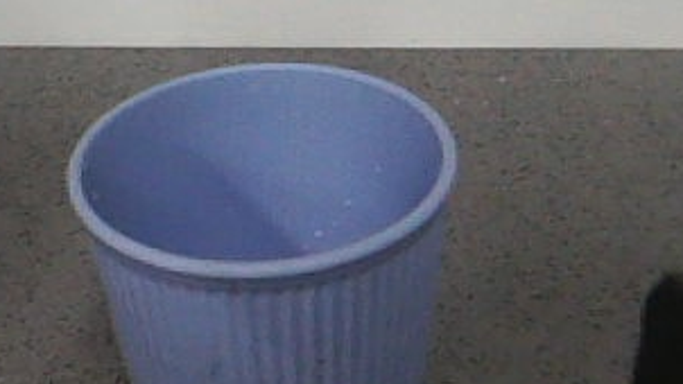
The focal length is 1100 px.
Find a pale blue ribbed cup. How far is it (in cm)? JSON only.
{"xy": [261, 199], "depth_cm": 27.5}
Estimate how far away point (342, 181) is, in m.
0.269
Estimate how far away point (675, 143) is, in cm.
41.9
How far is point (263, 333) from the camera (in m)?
0.202
